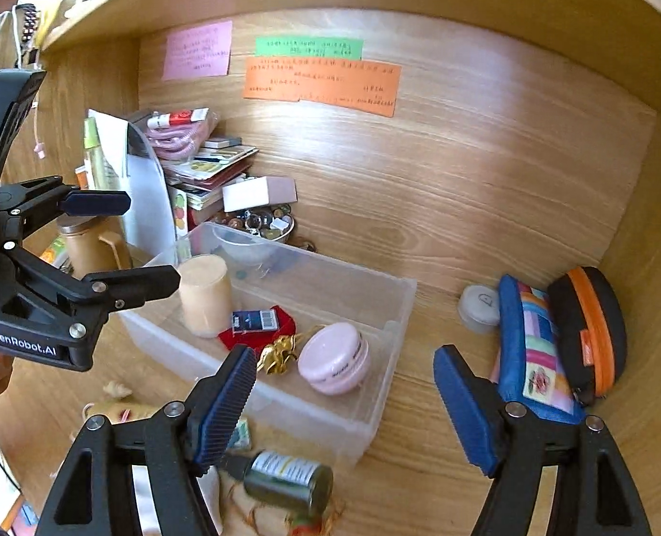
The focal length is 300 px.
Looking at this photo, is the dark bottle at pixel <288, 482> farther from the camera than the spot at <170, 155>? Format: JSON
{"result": false}
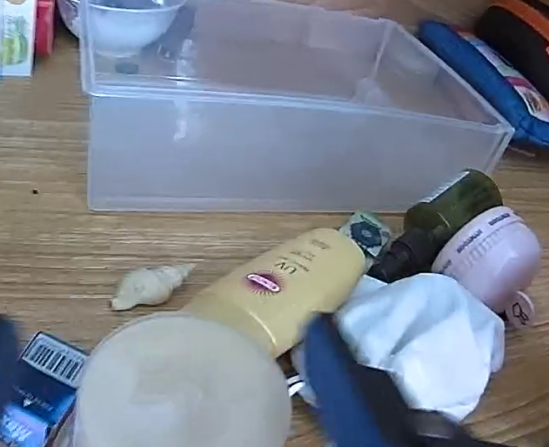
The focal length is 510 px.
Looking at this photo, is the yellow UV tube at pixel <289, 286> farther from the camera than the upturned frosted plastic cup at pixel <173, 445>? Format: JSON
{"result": true}
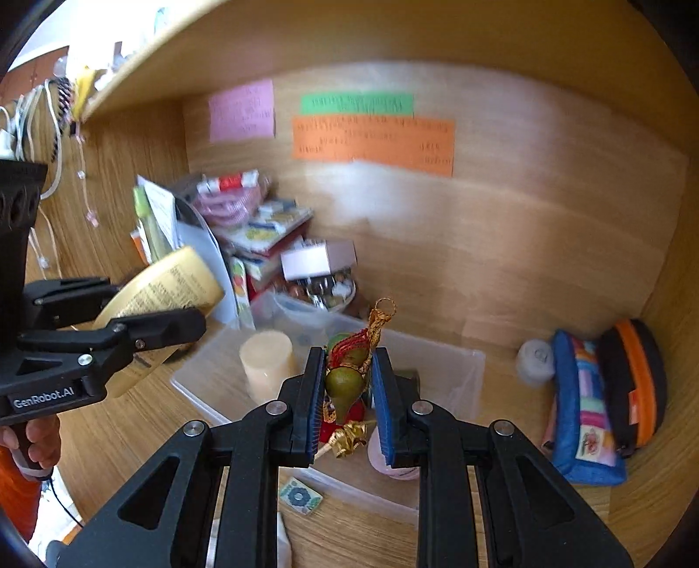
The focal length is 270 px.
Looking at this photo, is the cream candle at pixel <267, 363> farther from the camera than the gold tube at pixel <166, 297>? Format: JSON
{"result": true}
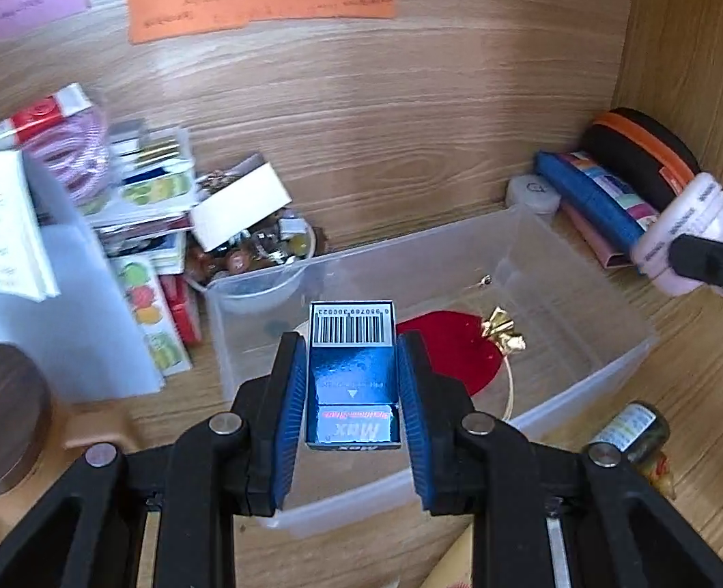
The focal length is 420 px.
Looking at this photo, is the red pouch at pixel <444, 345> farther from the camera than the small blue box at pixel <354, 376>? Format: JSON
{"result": true}
